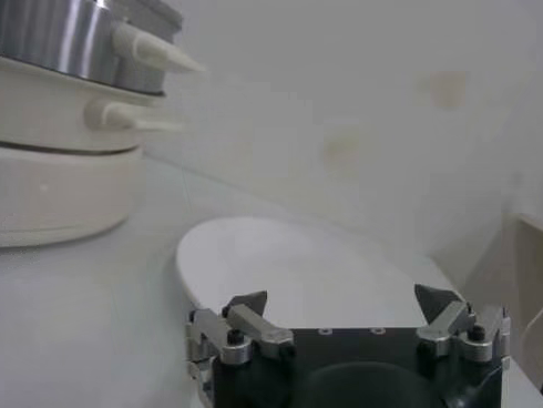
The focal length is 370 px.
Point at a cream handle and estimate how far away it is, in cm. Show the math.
Location: (140, 46)
Edge pixels: (113, 34), (196, 71)
Apparent size = sqrt((196 - 113)^2 + (71 - 34)^2) = 91 px
Actual size: about 7.2 cm
Depth = focal length * actual size / apparent size = 370 * 7.2 / 91 = 29.3 cm
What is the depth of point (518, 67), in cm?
69.9
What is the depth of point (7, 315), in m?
0.23
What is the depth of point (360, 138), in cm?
71.5
